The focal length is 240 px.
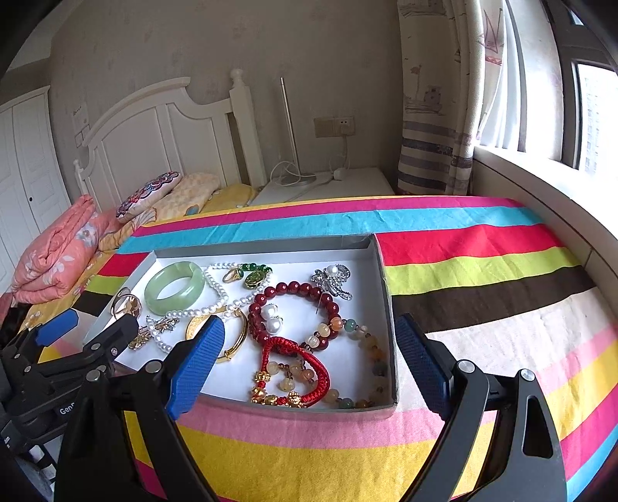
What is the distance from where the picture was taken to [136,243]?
388 mm

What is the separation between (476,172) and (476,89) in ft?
0.74

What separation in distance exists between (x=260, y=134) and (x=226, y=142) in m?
0.17

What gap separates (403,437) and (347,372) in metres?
0.06

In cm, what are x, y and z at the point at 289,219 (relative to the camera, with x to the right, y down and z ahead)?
(-3.3, -5.4, 35.4)

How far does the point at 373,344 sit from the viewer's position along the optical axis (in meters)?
0.16

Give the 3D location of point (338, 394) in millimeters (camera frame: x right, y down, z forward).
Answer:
(17, 88, 132)

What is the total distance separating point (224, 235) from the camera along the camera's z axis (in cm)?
34.6

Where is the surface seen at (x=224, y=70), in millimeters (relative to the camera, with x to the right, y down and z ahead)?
(-395, -840, 790)

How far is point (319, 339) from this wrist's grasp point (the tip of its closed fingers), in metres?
0.04

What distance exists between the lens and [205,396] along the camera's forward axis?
11.8cm

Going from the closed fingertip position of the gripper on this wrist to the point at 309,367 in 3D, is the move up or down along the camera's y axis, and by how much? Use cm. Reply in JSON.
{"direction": "down", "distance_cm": 4.0}

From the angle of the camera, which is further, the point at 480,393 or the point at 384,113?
the point at 384,113

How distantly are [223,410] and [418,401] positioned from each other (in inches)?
5.23

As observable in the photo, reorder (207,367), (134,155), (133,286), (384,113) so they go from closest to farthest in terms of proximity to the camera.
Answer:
(207,367)
(133,286)
(384,113)
(134,155)

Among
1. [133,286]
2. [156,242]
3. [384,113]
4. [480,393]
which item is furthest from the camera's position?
[384,113]

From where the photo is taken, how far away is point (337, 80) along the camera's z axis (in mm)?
801

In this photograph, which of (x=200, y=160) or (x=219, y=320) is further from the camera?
(x=200, y=160)

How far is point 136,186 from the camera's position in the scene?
1123mm

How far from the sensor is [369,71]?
75.8cm

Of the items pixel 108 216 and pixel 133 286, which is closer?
pixel 133 286

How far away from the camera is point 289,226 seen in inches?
13.24

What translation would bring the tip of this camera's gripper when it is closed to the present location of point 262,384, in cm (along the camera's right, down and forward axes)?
(-3.4, 5.2, 1.5)

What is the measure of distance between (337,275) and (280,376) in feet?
0.33

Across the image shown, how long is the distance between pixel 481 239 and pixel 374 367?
0.725 feet

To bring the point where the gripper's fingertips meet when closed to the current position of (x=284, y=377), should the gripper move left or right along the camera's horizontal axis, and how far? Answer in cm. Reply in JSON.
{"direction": "left", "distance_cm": 1.9}

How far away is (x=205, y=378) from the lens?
0.276 ft
